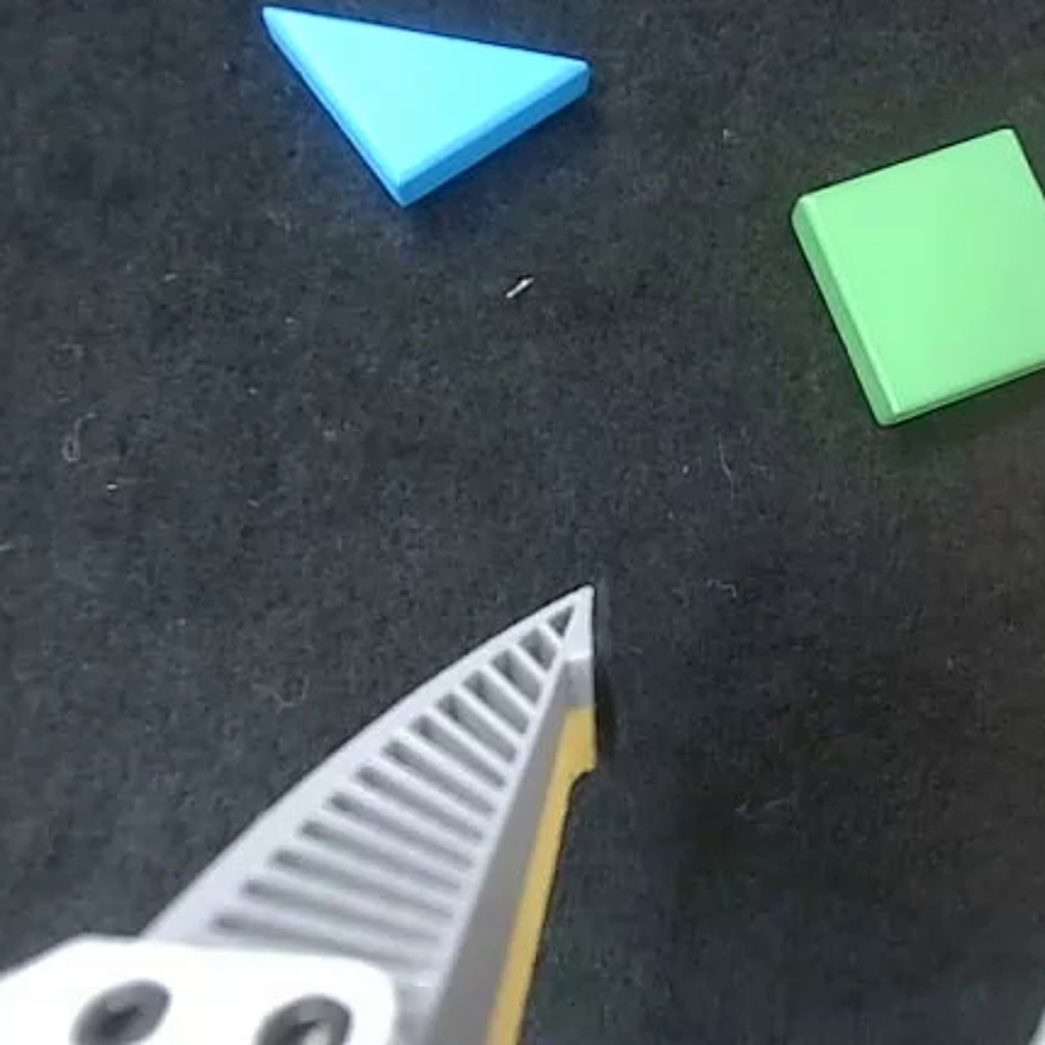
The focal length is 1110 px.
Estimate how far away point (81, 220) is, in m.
0.160
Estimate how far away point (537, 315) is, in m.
0.162
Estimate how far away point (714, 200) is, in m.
0.168
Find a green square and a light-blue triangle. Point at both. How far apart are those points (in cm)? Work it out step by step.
Green square: at (951, 269), depth: about 16.1 cm
Light-blue triangle: at (427, 93), depth: about 16.2 cm
Gap in the image plane: about 8.0 cm
Depth gap = 16.2 - 16.1 = 0.1 cm
Total distance = sqrt(gap in the image plane^2 + depth gap^2) = sqrt(8.0^2 + 0.1^2) = 8.0 cm
